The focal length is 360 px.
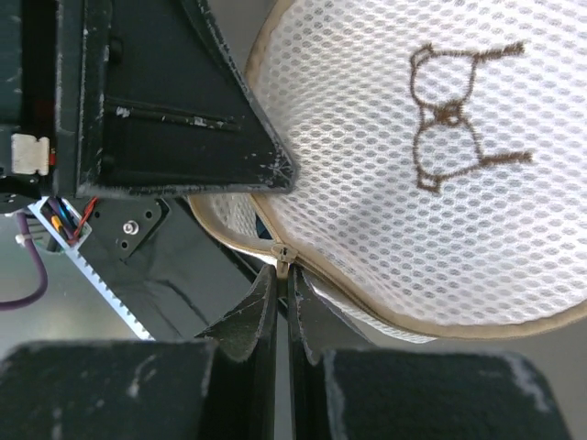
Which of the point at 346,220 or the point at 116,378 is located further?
the point at 346,220

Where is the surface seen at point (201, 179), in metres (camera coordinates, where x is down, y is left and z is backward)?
(-0.016, 0.033, -0.128)

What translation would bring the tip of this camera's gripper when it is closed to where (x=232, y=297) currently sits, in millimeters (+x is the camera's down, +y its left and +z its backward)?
(47, 51, -175)

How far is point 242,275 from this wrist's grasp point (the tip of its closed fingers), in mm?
180

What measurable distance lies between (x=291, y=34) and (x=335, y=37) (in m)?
0.018

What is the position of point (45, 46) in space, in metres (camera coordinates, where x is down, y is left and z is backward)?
(-0.042, 0.059, -0.084)

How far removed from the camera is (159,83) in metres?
0.109

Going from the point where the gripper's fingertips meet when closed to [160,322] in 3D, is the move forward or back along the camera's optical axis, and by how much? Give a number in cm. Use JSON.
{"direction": "forward", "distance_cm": 19.4}

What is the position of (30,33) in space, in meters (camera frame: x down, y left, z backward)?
(-0.044, 0.060, -0.082)

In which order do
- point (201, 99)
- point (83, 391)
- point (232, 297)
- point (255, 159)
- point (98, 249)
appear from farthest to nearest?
point (98, 249)
point (232, 297)
point (255, 159)
point (201, 99)
point (83, 391)

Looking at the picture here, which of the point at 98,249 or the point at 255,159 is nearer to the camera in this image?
the point at 255,159

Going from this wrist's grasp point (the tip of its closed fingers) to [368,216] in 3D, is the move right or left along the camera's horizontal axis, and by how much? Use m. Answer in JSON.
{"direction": "right", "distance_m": 0.032}

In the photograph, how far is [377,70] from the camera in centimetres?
13.8

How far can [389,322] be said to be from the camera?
0.135m

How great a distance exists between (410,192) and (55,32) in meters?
0.116

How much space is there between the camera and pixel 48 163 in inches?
3.54

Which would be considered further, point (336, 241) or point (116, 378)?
point (336, 241)

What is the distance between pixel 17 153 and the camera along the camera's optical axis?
0.277 ft

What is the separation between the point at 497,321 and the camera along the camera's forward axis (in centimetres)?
13.4

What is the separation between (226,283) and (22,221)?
9.24 inches

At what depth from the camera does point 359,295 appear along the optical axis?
132mm

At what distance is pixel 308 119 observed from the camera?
0.145m

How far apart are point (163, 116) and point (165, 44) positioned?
0.069ft

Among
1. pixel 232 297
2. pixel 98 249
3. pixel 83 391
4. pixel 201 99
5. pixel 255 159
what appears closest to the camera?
pixel 83 391

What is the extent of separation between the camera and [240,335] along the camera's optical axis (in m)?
0.079
